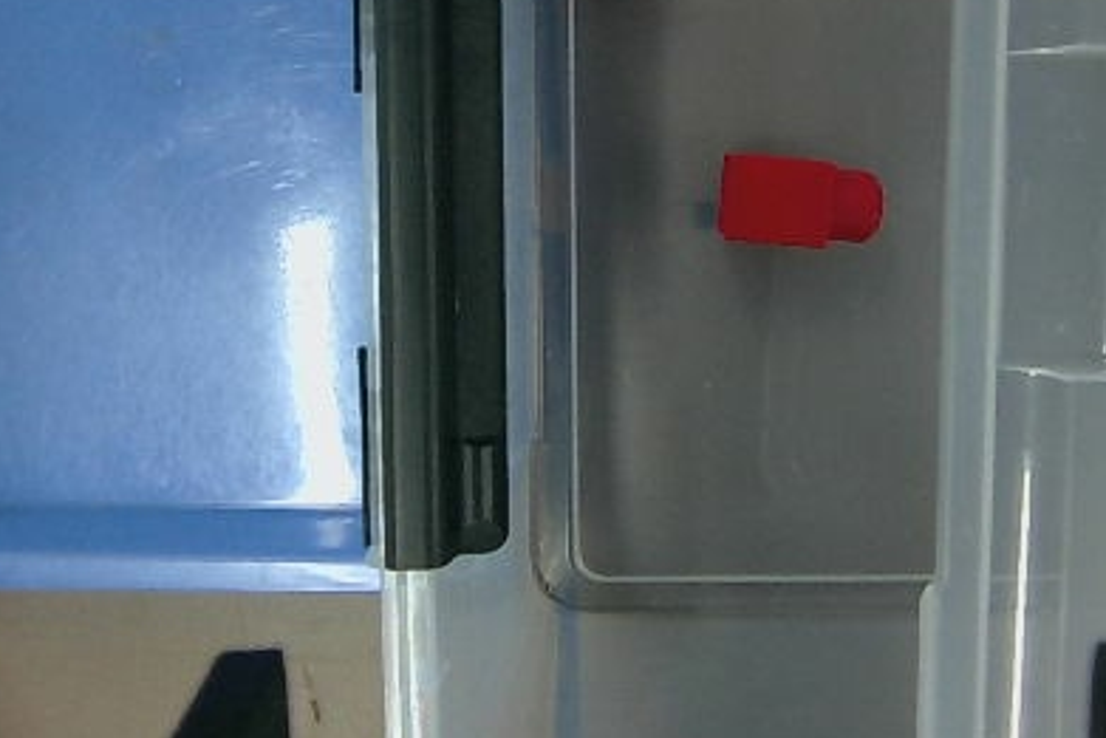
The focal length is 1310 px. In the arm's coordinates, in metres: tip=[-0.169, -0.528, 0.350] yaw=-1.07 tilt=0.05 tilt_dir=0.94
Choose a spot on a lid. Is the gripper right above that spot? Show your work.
Lid: pixel (74, 114)
Going straight down, the gripper lands at: (647, 282)
Offset right in the image ≈ -0.221 m
Offset up in the image ≈ 0.066 m
Image right, in the arm's axes = (cos(yaw), sin(yaw)) = (cos(-1.07), sin(-1.07)) = (0.480, -0.877)
Image up, in the arm's axes = (-sin(yaw), cos(yaw)) = (0.877, 0.480)
Move = offset right × image right + offset up × image up = -0.221 × (0.480, -0.877) + 0.066 × (0.877, 0.480) = (-0.048, 0.225) m
Goal = tip + move = (-0.169, -0.528) + (-0.048, 0.225) = (-0.217, -0.303) m
Distance to move = √((-0.048)² + 0.225²) = 0.230 m
Lined up (within 0.02 m)? 0.230 ≥ 0.02, so no
